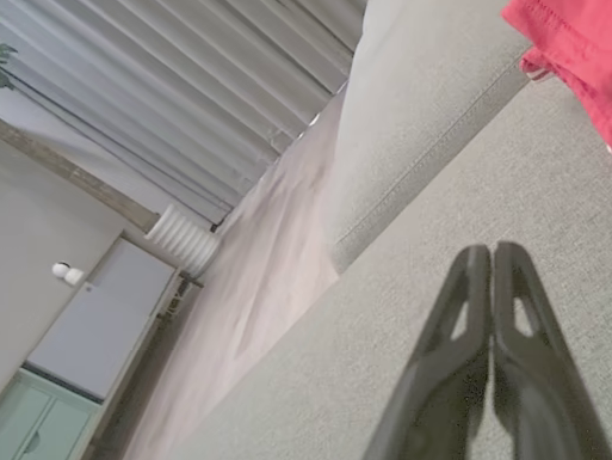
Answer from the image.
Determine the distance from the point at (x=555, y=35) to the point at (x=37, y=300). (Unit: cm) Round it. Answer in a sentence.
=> That's roughly 329 cm.
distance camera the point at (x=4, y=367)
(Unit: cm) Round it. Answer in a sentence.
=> I'd estimate 290 cm.
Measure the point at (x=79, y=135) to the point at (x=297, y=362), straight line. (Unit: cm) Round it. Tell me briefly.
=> Estimated: 422 cm.
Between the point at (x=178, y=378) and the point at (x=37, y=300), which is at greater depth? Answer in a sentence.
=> That's the point at (x=37, y=300).
